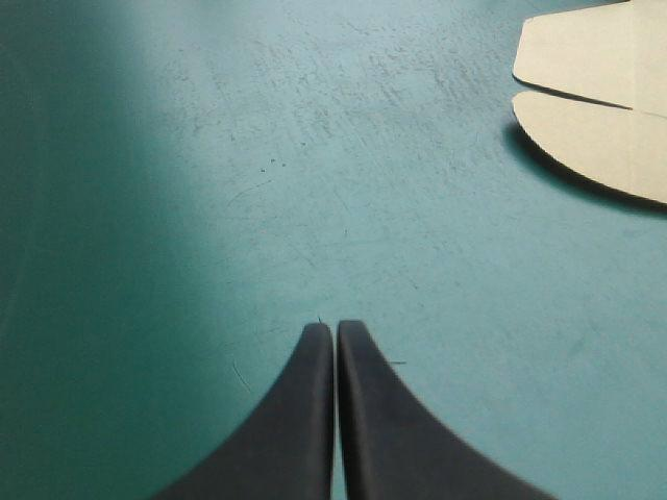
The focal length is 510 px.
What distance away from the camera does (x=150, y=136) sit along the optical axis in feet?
1.384

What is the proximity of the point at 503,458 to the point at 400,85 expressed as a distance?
1.037 feet

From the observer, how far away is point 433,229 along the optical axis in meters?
0.349

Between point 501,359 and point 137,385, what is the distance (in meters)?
0.200

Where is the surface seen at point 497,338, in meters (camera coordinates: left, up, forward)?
(-0.096, -0.065, 0.295)

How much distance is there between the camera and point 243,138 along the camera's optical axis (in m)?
0.418

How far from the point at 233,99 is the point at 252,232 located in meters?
0.157

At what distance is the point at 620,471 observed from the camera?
24.8 cm

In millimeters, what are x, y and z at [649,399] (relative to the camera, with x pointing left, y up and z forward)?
(-166, -91, 271)

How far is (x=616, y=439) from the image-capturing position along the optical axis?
25.8 cm

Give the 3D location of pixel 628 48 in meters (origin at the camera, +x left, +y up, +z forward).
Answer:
(-0.279, 0.165, 0.486)

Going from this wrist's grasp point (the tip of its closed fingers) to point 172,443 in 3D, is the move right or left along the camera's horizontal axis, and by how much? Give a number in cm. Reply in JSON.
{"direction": "left", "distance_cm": 8.1}

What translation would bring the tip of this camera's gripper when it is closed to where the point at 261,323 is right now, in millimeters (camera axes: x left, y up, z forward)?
(42, -27, 185)

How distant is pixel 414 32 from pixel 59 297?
39.8 cm

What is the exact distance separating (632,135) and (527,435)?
265mm

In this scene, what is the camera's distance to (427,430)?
74 mm

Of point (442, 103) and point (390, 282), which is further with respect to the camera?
point (442, 103)

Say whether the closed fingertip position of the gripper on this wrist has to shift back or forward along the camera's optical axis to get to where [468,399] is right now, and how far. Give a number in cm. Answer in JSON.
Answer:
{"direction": "forward", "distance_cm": 15.2}

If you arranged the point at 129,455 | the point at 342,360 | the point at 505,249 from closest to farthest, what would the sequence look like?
the point at 342,360, the point at 129,455, the point at 505,249

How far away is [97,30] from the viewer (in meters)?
0.535

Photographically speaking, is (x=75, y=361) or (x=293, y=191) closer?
(x=75, y=361)

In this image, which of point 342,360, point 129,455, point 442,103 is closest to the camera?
point 342,360

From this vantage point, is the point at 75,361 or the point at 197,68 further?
the point at 197,68

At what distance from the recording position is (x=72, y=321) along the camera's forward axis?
1.019ft

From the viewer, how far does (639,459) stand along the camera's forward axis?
0.824 ft

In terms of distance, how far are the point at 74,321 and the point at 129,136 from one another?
172 mm

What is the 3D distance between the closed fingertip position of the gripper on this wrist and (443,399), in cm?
17.4
